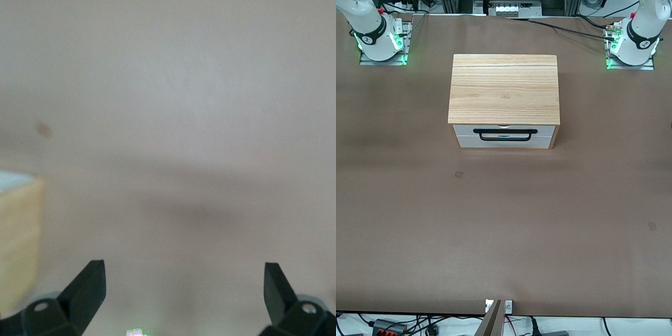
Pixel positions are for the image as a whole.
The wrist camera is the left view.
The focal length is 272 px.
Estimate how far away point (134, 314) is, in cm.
65.0
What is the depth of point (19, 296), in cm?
56.8
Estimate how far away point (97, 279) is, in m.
0.14
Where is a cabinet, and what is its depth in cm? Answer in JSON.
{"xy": [8, 238], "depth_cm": 49.5}
